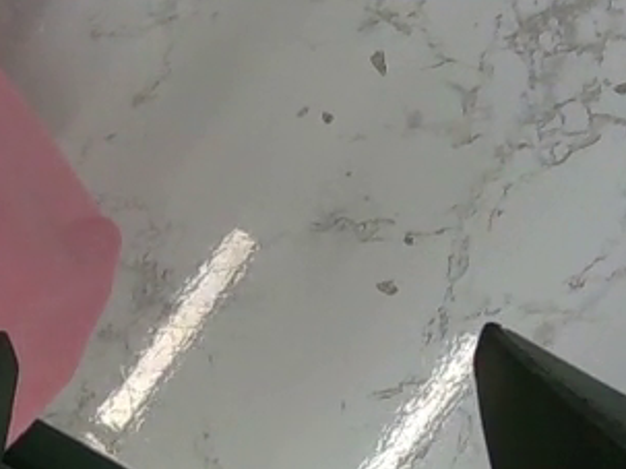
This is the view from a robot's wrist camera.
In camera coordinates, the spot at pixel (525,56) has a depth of 39 centimeters.
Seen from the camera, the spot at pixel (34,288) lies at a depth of 22 centimeters.
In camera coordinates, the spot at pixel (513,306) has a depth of 41 centimeters.
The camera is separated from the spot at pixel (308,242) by 37 centimeters.
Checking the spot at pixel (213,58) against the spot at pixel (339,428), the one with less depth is the spot at pixel (213,58).
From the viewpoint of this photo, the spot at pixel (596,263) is 42 centimeters away.
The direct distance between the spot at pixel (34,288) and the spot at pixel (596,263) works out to 30 centimeters.
